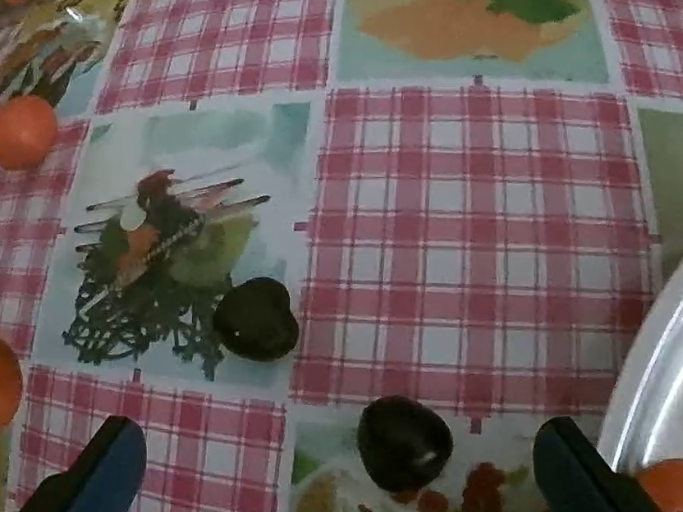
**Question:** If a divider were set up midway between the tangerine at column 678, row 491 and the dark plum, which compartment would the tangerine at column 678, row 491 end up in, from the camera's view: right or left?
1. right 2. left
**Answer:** 1. right

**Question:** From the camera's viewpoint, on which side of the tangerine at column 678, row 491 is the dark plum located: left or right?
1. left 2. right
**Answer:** 1. left

